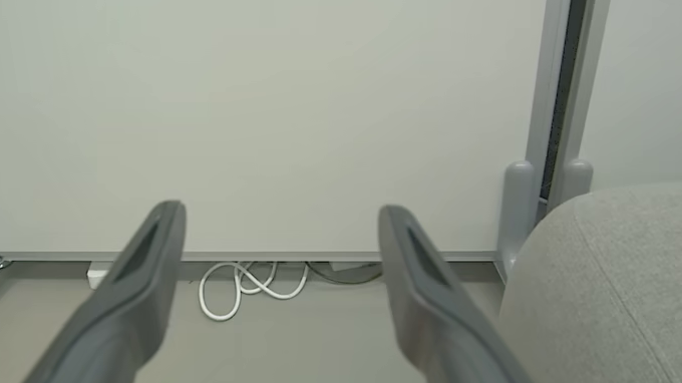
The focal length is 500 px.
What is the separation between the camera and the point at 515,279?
51.4 cm

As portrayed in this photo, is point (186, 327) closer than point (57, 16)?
No

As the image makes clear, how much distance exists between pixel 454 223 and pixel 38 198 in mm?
722

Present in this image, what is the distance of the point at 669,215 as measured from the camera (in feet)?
1.354

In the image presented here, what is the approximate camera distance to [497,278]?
2.944ft

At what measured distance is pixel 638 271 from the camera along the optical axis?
36.5 centimetres

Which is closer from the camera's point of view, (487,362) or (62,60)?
(487,362)

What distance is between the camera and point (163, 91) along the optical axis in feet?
2.359

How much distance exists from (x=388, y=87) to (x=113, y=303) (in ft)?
2.173

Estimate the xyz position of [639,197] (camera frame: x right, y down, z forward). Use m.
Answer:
(0.258, 0.005, 0.451)

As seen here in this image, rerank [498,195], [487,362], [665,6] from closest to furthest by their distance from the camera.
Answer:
[487,362] < [665,6] < [498,195]

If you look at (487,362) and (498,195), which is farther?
(498,195)

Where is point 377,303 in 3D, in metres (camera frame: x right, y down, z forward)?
(0.060, 0.191, 0.845)

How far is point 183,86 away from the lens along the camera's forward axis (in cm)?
71.5

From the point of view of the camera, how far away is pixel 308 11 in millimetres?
662

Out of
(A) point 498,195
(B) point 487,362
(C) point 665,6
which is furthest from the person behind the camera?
(A) point 498,195

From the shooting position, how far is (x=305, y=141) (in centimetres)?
75.2

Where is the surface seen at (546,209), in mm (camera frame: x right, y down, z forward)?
(317, 28, 802)

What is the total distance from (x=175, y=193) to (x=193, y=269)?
0.212m

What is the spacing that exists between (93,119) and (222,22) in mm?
270

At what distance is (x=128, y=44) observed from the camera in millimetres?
686

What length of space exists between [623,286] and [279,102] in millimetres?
504

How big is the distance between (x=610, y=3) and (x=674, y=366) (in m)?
0.512
